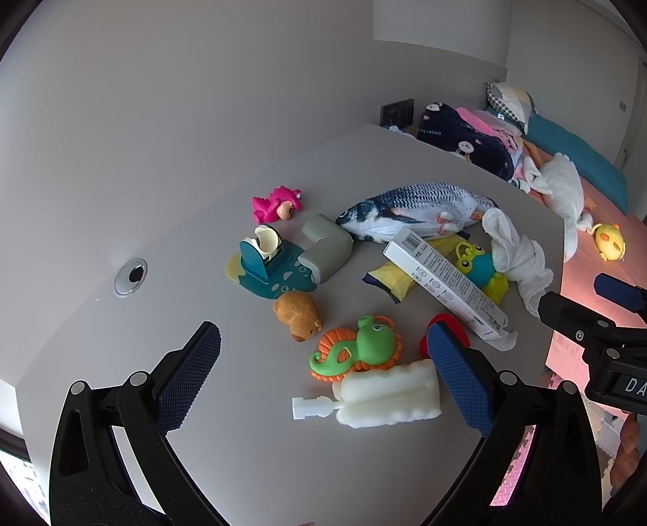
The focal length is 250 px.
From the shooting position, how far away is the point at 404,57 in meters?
0.482

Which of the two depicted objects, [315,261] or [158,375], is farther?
[315,261]

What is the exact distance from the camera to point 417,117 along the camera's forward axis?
675mm

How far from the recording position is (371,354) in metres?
0.190

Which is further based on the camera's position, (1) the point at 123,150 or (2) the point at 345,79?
(2) the point at 345,79

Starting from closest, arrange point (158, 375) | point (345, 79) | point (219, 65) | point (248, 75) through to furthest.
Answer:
point (158, 375) < point (219, 65) < point (248, 75) < point (345, 79)

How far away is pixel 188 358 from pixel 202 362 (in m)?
0.011

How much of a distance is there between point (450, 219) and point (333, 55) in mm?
375

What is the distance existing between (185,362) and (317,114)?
47.2cm

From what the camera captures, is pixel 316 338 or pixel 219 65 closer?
pixel 316 338

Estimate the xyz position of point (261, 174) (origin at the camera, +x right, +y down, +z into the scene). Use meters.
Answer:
(-0.105, -0.151, 0.408)

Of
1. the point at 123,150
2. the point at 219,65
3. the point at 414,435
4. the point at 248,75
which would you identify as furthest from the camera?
the point at 248,75

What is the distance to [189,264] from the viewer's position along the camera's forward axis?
0.949 feet

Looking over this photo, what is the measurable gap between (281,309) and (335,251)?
0.081m

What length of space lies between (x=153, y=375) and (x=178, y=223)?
334 millimetres

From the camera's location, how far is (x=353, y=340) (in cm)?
20.0

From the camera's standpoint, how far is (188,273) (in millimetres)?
281

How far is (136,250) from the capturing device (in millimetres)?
304

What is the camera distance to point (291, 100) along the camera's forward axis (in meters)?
0.365

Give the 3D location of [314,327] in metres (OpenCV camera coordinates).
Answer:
(-0.008, 0.055, 0.215)

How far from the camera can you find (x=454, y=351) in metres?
0.083

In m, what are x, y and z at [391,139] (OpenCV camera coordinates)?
(0.145, -0.264, 0.485)

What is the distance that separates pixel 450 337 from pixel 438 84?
958 mm
